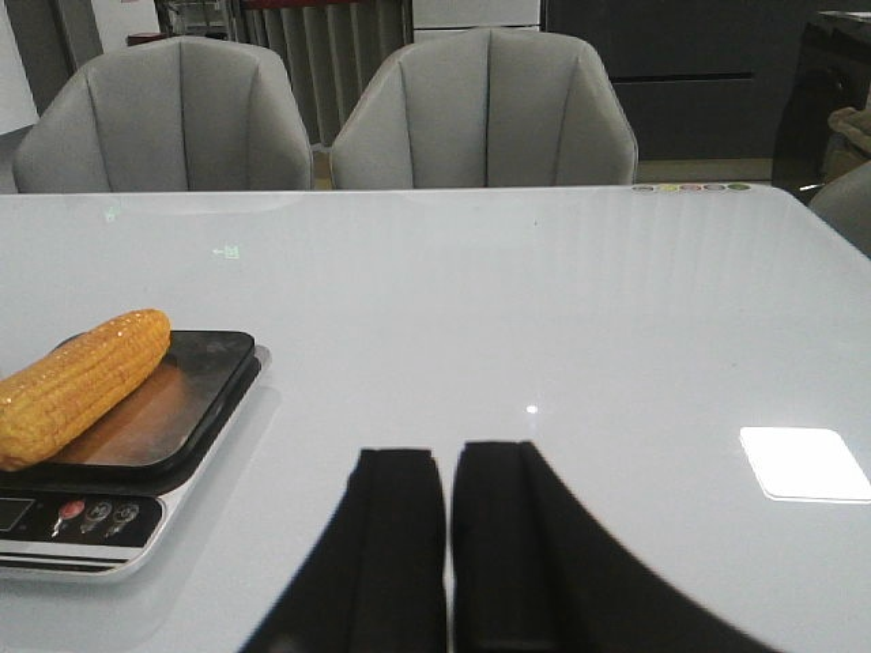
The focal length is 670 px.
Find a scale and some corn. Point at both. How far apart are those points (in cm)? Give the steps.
Scale: at (86, 513), depth ≈ 33.2 cm
Corn: at (59, 395), depth ≈ 34.7 cm
Offset across the image ≈ 6.0 cm
Depth offset = 34.7 - 33.2 = 1.5 cm
Distance = √(offset across the image² + depth offset²) = √(6.0² + 1.5²) = 6.2 cm
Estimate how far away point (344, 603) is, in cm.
7.4
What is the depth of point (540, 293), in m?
0.59
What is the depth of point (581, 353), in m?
0.49
